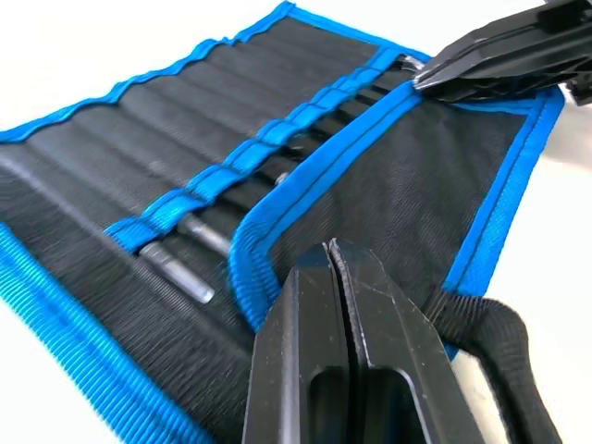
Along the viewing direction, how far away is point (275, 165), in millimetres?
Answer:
130
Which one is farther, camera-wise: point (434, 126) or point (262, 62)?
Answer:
point (262, 62)
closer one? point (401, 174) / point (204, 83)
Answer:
point (401, 174)
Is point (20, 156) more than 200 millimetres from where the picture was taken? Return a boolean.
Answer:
False
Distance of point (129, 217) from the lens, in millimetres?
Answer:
111
